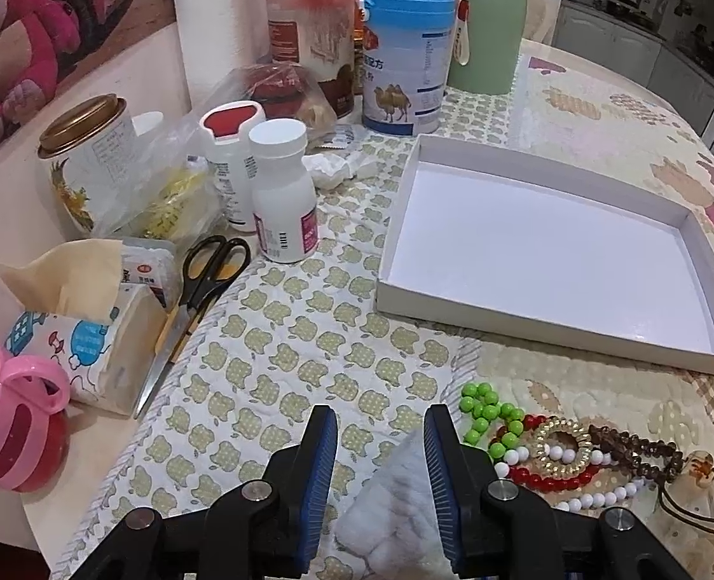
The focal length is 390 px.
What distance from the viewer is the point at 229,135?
0.878 feet

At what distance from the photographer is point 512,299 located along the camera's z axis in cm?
28.6

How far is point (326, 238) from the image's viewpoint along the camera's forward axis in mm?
331

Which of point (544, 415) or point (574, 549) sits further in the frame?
point (544, 415)

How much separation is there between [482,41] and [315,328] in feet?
1.600

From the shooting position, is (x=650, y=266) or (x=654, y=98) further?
(x=654, y=98)

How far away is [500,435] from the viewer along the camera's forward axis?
8.61 inches

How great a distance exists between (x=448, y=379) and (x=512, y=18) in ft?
1.737

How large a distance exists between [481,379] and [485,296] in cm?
7.1

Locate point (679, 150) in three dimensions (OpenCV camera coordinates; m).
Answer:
(0.568, -0.265, 0.489)

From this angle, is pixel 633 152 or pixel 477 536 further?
pixel 633 152

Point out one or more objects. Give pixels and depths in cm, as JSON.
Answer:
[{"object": "tissue pack", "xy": [83, 329], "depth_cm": 22.2}, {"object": "green flask", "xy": [487, 11], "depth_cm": 43.2}, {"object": "blue-lidded tin", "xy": [407, 62], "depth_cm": 36.7}, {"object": "empty white tray", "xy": [401, 303], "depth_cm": 26.6}, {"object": "fluffy pale-blue scrunchie", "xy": [401, 500], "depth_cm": 17.2}]

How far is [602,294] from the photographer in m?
0.287

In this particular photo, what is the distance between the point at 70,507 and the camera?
0.613 ft

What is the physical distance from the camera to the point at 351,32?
402 millimetres

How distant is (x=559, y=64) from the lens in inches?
27.40

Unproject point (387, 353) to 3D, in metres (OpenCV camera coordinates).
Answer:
(0.021, 0.043, 0.262)

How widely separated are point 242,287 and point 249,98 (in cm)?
21.7
